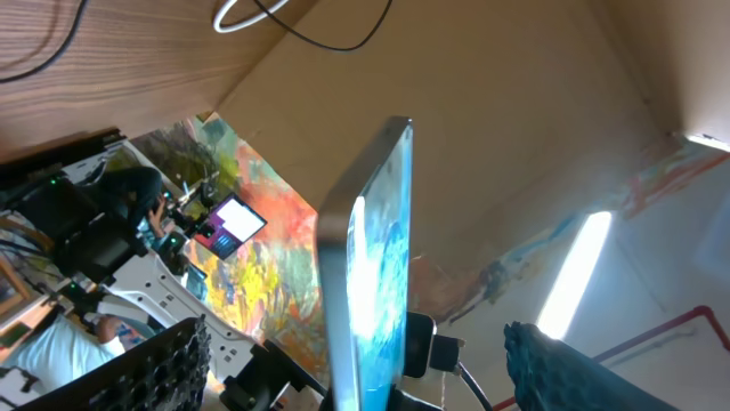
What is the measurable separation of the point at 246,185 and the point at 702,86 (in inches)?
97.75

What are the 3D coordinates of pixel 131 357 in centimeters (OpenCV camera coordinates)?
(-4.4, 2.9, 6.9)

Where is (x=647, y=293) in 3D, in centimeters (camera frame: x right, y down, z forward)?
(183.6, 56.7, 238.1)

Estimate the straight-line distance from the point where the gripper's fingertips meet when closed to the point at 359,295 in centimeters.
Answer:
2.0

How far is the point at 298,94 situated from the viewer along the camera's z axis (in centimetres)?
88.9

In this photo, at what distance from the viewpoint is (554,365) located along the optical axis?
3.05 inches

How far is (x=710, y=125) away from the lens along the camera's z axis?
723 mm

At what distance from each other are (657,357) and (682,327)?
0.249 meters

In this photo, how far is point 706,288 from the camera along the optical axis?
7.750 feet

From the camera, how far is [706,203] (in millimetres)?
2422

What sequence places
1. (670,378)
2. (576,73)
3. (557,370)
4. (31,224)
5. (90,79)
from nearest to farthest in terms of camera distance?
(557,370) → (90,79) → (31,224) → (576,73) → (670,378)

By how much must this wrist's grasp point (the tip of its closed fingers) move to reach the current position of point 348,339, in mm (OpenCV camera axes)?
(-3, -4, -12)

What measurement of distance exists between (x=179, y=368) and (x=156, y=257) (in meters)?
0.442

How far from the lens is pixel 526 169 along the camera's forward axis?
2.866 feet

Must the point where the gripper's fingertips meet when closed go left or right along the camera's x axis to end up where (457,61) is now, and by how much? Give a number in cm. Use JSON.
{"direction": "right", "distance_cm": 20.1}

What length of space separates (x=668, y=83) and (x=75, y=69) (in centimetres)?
96.9

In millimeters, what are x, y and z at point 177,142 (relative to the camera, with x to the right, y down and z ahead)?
(-1252, -431, 2449)

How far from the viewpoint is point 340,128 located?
0.909 m

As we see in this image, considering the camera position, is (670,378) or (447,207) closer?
(447,207)

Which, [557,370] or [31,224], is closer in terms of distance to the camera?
[557,370]

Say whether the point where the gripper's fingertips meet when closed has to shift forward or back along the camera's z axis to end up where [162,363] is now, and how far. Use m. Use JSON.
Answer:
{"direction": "back", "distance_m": 0.020}

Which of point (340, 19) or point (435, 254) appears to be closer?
point (340, 19)

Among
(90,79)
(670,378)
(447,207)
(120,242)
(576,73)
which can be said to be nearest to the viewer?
(90,79)

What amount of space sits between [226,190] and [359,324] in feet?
8.825

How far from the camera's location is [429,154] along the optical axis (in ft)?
2.931

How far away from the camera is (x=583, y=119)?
0.807m
